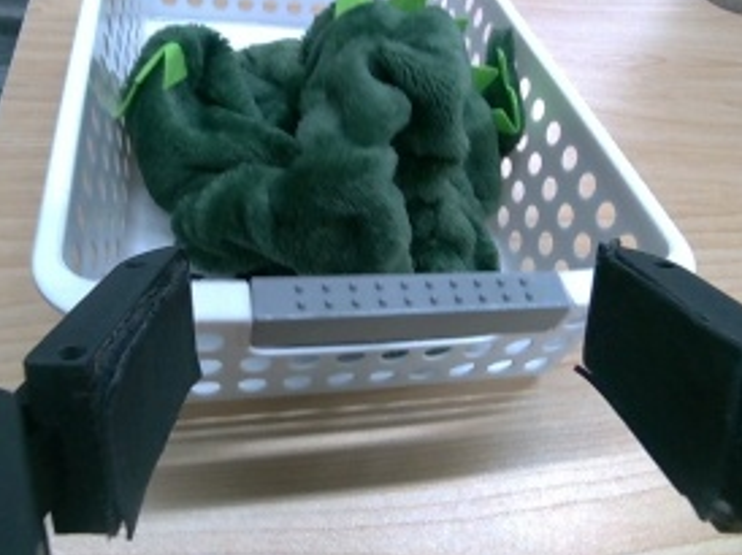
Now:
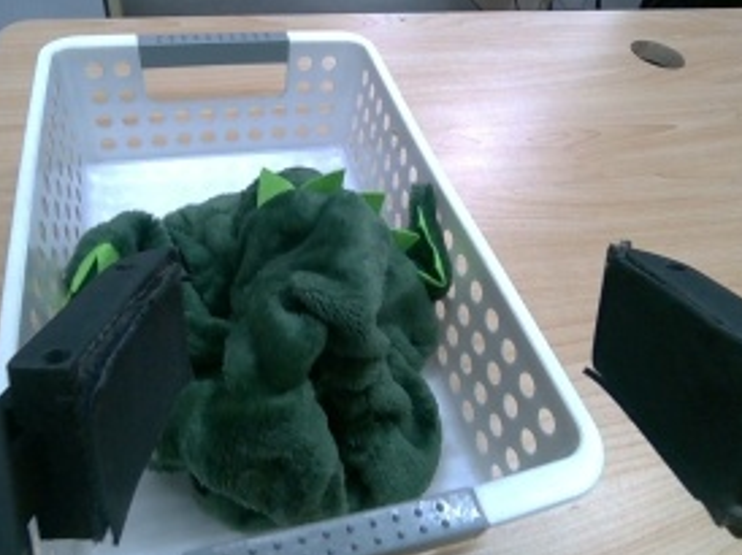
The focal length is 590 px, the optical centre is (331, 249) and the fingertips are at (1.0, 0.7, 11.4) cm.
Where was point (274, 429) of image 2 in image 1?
[355, 179]
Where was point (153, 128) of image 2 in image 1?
out of view
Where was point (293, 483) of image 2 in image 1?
[367, 248]
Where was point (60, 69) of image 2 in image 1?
out of view
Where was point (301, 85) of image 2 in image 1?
out of view
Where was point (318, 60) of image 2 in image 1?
out of view
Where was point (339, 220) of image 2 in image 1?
[428, 17]
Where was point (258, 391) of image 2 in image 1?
[340, 142]
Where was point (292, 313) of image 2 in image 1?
[378, 80]
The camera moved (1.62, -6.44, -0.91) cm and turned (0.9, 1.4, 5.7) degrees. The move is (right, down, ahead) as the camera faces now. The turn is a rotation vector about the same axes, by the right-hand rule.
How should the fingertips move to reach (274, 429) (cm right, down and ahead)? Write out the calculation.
Same point in image 1: (355, 179)
Lens distortion: small
Without the rotation = (355, 179) rotated by (-0.9, -1.4, -5.7) degrees = (334, 187)
Shift in y = 187 - 429 = -242 px
Pixels from centre = 187 - 249 = -62 px
Depth = (focal length * move down - pixels from centre * move ahead) / shift = (590 * (-6.44) - (-62) * (-0.91)) / (-242) = (-3799.6 - 56.42) / (-242) = -3856.02 / (-242) = 15.9 cm
Right of the camera = (x - centre x) * depth / focal length = (274 - 331) * 15.9 / 590 = -1.5 cm
Down from the camera = (y - centre y) * depth / focal length = (429 - 249) * 15.9 / 590 = 4.9 cm
Offset = (right, down, depth) - fingertips = (-1.5, 4.9, 15.9) - (1.0, 0.7, 11.4) = (-2.5, 4.2, 4.5) cm
Would the fingertips close on that exact spot? no
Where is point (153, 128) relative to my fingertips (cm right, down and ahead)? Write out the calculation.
Same point in image 1: out of view, so can't triangulate
Depth: about 33.6 cm
Right of the camera = (x - centre x) * depth / focal length = (153 - 331) * 33.6 / 590 = -10.1 cm
Down from the camera = (y - centre y) * depth / focal length = (128 - 249) * 33.6 / 590 = -6.9 cm
Offset = (right, down, depth) - fingertips = (-10.1, -6.9, 33.6) - (1.0, 0.7, 11.4) = (-11.1, -7.6, 22.2) cm
Would the fingertips close on that exact spot? no
